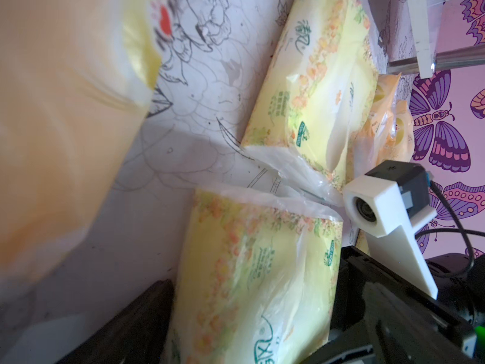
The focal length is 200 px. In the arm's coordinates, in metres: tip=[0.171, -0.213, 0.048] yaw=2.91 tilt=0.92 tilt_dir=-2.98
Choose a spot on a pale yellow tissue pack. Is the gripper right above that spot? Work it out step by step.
Pale yellow tissue pack: pixel (259, 262)
Where the gripper would land: (270, 293)
Gap right in the picture: about -0.008 m
Gap up in the picture: about 0.019 m
Picture right, in the arm's axes = (cos(yaw), sin(yaw)) = (cos(2.91), sin(2.91)) = (-0.973, 0.230)
Picture up, in the arm's axes = (-sin(yaw), cos(yaw)) = (-0.230, -0.973)
Move = gap right * picture right + gap up * picture up = -0.008 * (-0.973, 0.230) + 0.019 * (-0.230, -0.973) = (0.003, -0.020) m
Target = tip + move = (0.171, -0.213) + (0.003, -0.020) = (0.174, -0.233) m
Length of the move = sqrt(0.003^2 + (-0.020)^2) = 0.02022 m
Lined up (within 0.02 m)? 0.02022 >= 0.02, so no
